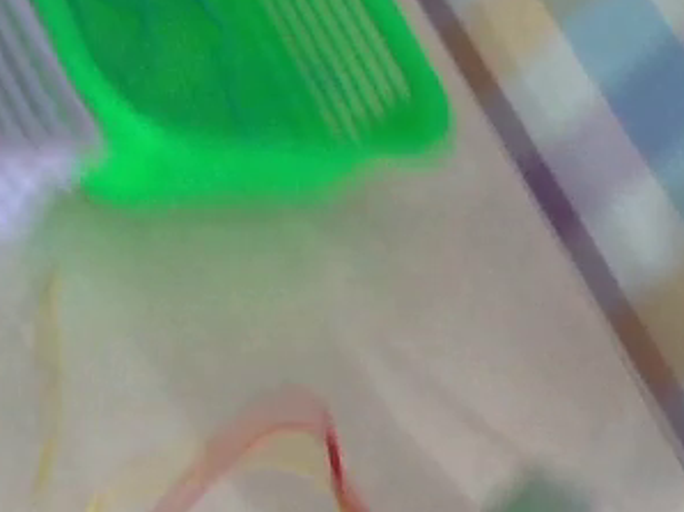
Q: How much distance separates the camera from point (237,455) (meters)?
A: 0.469
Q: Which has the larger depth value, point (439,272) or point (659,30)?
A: point (659,30)
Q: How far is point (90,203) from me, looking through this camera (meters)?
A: 0.508
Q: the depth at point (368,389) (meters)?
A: 0.549
